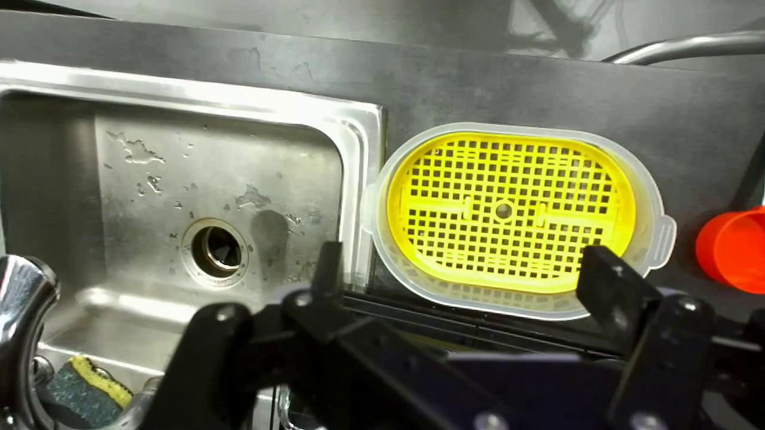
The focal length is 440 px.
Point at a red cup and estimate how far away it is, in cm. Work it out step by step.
Pixel: (731, 236)
Edge pixels: (730, 212), (730, 285)
Span in the image = 285 - 212 = 73 px
True span ~ 6.6 cm
Depth = focal length * true span / span in the image = 440 * 6.6 / 73 = 39.8 cm
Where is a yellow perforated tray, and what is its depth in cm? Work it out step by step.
Pixel: (505, 200)
Edge pixels: (387, 204), (634, 221)
Span in the image = sqrt((634 - 387)**2 + (221 - 204)**2) = 248 px
True span ~ 23.5 cm
Depth = focal length * true span / span in the image = 440 * 23.5 / 248 = 41.7 cm
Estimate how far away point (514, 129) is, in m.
0.398
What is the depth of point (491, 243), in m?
0.458
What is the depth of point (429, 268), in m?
0.470
